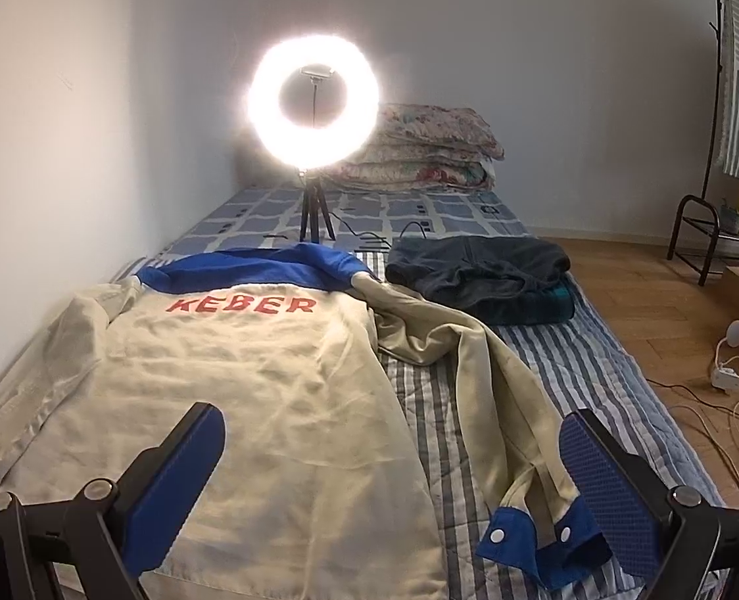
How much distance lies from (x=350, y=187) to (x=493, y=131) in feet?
2.631

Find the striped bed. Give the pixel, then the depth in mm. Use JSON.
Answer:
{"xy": [570, 376], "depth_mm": 492}

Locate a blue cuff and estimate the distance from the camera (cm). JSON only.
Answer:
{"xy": [536, 545], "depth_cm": 26.4}

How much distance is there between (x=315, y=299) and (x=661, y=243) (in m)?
2.154

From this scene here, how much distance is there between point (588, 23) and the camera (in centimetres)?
138.3

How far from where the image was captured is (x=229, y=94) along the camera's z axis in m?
1.301

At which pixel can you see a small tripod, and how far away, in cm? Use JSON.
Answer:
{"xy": [311, 209], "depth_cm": 89.8}

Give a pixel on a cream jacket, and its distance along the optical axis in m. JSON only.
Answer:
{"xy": [228, 397], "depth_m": 0.469}

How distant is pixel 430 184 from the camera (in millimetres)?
1413

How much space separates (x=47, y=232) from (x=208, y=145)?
754mm

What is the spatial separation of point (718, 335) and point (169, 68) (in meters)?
2.022

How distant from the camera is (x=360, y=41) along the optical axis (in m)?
1.539

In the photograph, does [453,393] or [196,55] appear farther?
[196,55]

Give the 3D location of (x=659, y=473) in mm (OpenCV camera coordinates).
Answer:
(314, 195, 329)

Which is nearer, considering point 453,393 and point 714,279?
point 453,393

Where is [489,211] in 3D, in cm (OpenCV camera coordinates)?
(38.8, -28.7, 125.2)

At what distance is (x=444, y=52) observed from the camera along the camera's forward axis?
1.543m

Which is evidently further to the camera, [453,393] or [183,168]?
[183,168]

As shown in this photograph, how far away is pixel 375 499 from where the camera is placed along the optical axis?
34.6 cm

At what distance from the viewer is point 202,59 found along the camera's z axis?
1.050 m

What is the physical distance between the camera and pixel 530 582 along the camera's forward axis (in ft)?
0.837
